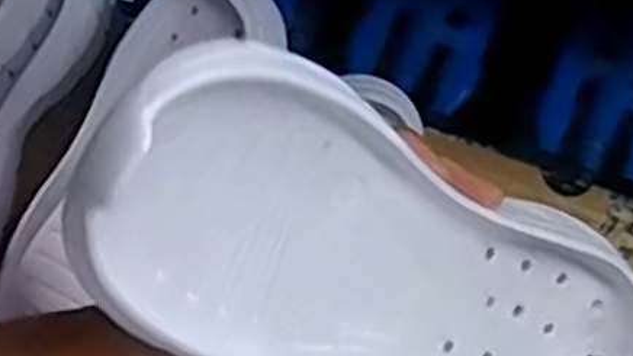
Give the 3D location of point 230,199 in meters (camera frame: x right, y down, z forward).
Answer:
(-0.027, 0.007, 0.317)

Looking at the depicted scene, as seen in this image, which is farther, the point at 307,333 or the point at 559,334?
the point at 559,334

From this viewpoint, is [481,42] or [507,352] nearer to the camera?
[507,352]

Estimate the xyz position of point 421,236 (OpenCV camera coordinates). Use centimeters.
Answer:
(3.8, 2.1, 36.6)

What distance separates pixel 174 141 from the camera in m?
0.294

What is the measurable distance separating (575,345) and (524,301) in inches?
1.37

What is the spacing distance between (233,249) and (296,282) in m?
0.031

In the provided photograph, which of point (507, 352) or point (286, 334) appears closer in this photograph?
point (286, 334)

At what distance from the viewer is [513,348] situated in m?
0.406

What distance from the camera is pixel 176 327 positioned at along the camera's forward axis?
0.315m

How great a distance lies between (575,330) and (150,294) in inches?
7.72

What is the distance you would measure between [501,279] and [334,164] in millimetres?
97

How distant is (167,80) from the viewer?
26.0 centimetres

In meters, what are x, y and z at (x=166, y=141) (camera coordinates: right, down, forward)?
(-0.043, -0.010, 0.292)

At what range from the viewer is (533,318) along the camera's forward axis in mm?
409

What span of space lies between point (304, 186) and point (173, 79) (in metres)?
0.085

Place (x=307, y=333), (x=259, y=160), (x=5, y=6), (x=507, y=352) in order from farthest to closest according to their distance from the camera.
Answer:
(x=5, y=6), (x=507, y=352), (x=307, y=333), (x=259, y=160)

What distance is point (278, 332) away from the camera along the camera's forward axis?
345 mm

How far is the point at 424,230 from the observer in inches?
14.39

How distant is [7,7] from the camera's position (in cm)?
54.6

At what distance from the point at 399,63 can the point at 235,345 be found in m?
0.416

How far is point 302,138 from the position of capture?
0.326m

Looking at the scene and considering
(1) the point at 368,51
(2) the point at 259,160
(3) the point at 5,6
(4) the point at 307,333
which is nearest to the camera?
(2) the point at 259,160
